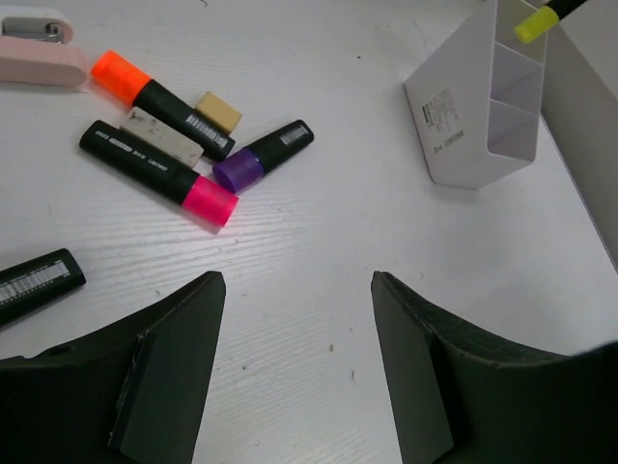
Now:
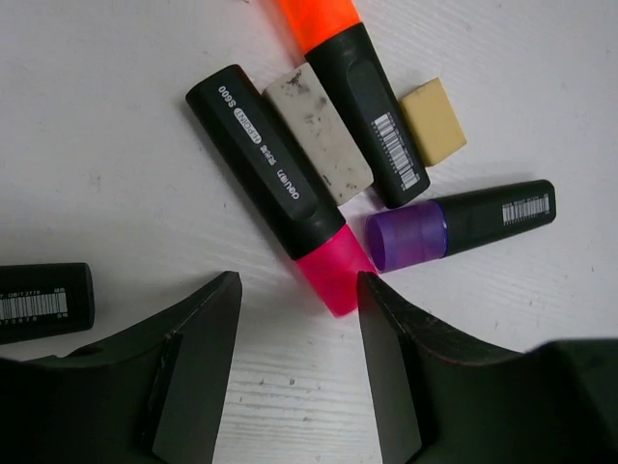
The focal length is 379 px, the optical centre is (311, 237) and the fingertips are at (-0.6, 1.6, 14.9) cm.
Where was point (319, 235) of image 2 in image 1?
[187, 184]
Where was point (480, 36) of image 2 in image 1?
[221, 68]
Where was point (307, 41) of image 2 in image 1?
[129, 97]
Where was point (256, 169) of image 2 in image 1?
[136, 164]
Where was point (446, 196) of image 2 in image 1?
[248, 145]
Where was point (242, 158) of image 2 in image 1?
[126, 162]
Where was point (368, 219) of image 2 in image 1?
[213, 169]
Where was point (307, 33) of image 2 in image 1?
[127, 93]
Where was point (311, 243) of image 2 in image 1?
[185, 190]
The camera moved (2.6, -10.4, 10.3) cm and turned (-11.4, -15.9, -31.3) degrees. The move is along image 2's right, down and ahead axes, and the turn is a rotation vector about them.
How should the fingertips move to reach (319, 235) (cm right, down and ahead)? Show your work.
Match in image 1: (187, 184)
Lens distortion: small
Without the rotation = (187, 184) rotated by (11.4, 15.9, 31.3) degrees = (354, 80)
Shift in y = 80 − 235 = -155 px
Pixels from centre = 80 − 237 = -157 px
Depth = (focal length × move down − pixels from centre × move ahead) ÷ shift = (379 × (-10.4) − (-157) × 10.3) ÷ (-155) = (-3941.6 − (-1617.1)) ÷ (-155) = -2324.5 ÷ (-155) = 15.0 cm
Right of the camera = (x − centre x) × depth ÷ focal length = (319 − 311) × 15.0 ÷ 379 = 0.3 cm
Down from the camera = (y − centre y) × depth ÷ focal length = (235 − 237) × 15.0 ÷ 379 = -0.1 cm
Offset = (right, down, depth) − fingertips = (0.3, -0.1, 15.0) − (-0.6, 1.6, 14.9) = (0.9, -1.7, 0.1) cm
Between the fingers? maybe
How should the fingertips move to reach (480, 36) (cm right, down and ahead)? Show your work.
Match in image 1: (221, 68)
Lens distortion: small
Without the rotation = (221, 68) rotated by (11.4, 15.9, 31.3) degrees = (454, -28)
Shift in y = -28 − 36 = -64 px
Pixels from centre = -28 − 237 = -265 px
Depth = (focal length × move down − pixels from centre × move ahead) ÷ shift = (379 × (-10.4) − (-265) × 10.3) ÷ (-64) = (-3941.6 − (-2729.5)) ÷ (-64) = -1212.1 ÷ (-64) = 18.9 cm
Right of the camera ≈ 8.5 cm
Down from the camera ≈ -10.2 cm
Offset = (right, down, depth) − fingertips = (8.5, -10.2, 18.9) − (-0.6, 1.6, 14.9) = (9.1, -11.8, 4.0) cm
Between the fingers? no
